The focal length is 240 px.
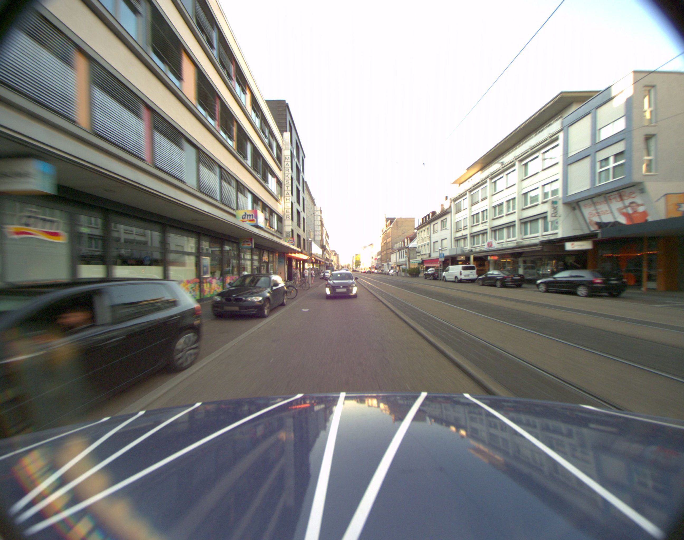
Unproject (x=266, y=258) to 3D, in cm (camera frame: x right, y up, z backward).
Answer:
(-636, 121, -1974)

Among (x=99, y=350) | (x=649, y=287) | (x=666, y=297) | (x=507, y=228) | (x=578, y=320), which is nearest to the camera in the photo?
(x=99, y=350)

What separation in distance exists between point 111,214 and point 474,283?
26.4 metres

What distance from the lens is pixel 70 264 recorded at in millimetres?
5722

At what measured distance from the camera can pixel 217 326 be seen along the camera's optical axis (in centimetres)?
723

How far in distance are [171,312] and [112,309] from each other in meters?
0.97

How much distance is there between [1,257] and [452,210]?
40256 mm

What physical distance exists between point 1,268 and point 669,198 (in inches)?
1066

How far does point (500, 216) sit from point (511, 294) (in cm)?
1473

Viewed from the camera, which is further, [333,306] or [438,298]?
[438,298]

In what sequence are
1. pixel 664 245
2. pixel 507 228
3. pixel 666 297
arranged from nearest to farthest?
pixel 666 297 → pixel 664 245 → pixel 507 228

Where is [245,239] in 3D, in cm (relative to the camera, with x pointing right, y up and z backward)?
(-571, 196, -1394)

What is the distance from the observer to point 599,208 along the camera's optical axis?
16469mm

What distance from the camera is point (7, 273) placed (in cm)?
467

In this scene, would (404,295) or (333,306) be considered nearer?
(333,306)

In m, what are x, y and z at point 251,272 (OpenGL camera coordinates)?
(-6.47, 0.01, -16.99)

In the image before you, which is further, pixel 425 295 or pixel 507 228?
pixel 507 228

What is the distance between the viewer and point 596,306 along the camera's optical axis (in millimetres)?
10005

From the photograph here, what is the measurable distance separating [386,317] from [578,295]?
1180 centimetres

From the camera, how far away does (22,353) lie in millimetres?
2280

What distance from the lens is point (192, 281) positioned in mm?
10488

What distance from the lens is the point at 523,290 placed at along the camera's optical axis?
667 inches

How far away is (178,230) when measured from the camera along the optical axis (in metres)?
9.43
